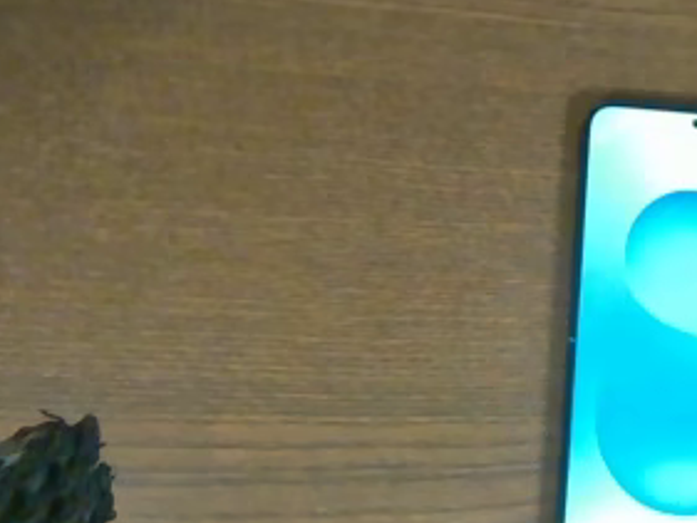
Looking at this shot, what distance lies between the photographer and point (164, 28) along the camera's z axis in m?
0.285

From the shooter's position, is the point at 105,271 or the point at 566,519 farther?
the point at 105,271

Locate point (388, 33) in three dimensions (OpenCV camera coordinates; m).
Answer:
(0.014, -0.079, 0.276)

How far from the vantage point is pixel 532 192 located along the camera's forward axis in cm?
26.7

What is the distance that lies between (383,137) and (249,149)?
4.5 cm

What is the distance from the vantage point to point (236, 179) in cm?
27.8

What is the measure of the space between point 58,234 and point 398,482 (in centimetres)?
13.7

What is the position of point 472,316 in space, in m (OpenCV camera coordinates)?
(0.042, 0.018, 0.267)

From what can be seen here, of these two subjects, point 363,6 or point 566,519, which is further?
point 363,6

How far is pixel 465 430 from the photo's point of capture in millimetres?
264

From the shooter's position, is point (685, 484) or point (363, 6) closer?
point (685, 484)

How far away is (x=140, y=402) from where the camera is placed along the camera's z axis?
0.277 metres

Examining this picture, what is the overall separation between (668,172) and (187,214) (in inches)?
6.32

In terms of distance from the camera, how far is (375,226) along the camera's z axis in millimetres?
272

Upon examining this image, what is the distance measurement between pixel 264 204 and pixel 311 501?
9.7 cm

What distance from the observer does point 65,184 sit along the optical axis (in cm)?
28.5

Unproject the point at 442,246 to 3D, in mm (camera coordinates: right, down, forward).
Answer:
(32, -5, 269)

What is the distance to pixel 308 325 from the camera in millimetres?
272

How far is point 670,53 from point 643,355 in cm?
10.6

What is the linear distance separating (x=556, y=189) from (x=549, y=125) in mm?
23

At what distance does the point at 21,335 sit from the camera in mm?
282
